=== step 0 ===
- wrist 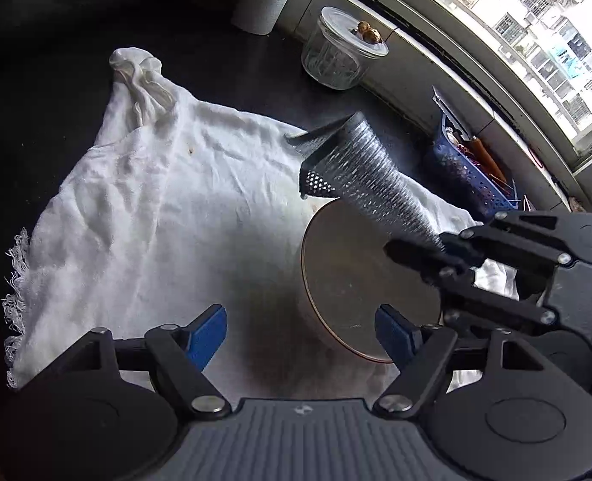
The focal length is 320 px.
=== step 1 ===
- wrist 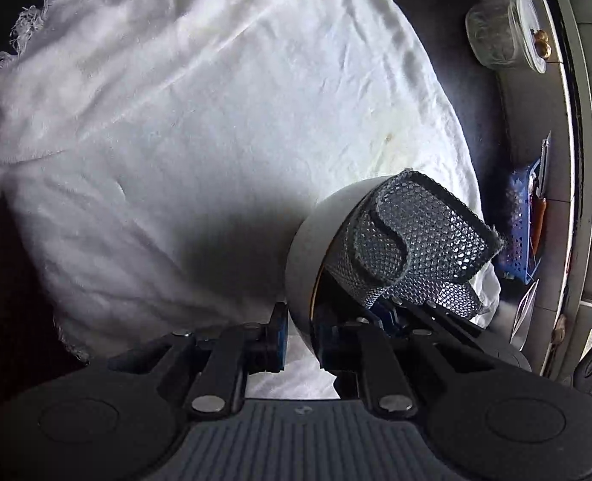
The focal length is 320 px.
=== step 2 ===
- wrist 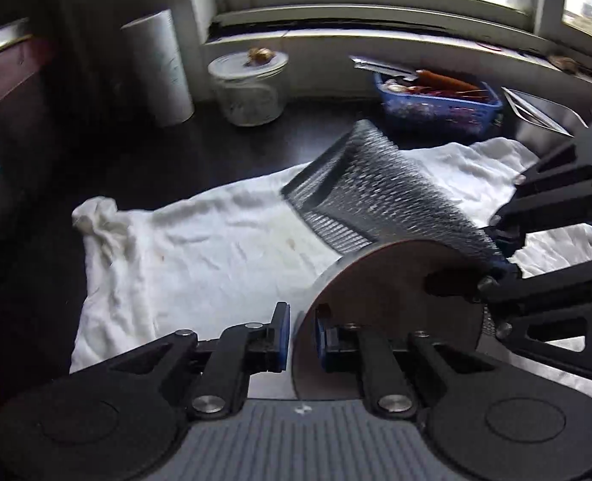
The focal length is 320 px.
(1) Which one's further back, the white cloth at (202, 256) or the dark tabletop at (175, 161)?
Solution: Of the white cloth at (202, 256) and the dark tabletop at (175, 161), the one sitting further away is the dark tabletop.
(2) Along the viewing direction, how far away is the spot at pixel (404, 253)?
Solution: Measured from the camera, the spot at pixel (404, 253) is 6.1 in away.
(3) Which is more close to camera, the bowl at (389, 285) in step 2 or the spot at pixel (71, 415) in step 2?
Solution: Of the bowl at (389, 285) in step 2 and the spot at pixel (71, 415) in step 2, the shallower in depth is the spot at pixel (71, 415) in step 2.
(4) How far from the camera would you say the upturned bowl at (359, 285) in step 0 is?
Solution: As far as I can tell, the upturned bowl at (359, 285) in step 0 is 7.7 in from the camera.
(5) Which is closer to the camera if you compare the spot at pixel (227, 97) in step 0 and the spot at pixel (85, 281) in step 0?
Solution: The spot at pixel (227, 97) in step 0 and the spot at pixel (85, 281) in step 0 differ in depth, and the closer of them is the spot at pixel (85, 281) in step 0.
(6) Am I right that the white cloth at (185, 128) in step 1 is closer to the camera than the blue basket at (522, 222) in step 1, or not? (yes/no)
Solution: yes
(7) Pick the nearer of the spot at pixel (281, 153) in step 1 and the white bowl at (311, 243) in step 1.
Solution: Between the spot at pixel (281, 153) in step 1 and the white bowl at (311, 243) in step 1, the one closer to the camera is the white bowl at (311, 243) in step 1.
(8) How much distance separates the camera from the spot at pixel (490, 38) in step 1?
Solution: The spot at pixel (490, 38) in step 1 sits 10.4 in from the camera.
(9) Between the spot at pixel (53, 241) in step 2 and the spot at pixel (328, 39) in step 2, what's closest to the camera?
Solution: Weighing the spot at pixel (53, 241) in step 2 against the spot at pixel (328, 39) in step 2 for camera distance, the nearer is the spot at pixel (53, 241) in step 2.
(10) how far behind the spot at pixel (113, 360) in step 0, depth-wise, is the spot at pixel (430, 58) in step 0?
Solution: The offset in depth of the spot at pixel (430, 58) in step 0 relative to the spot at pixel (113, 360) in step 0 is 12.2 in.
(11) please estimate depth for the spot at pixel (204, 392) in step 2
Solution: The spot at pixel (204, 392) in step 2 sits 2.5 in from the camera.
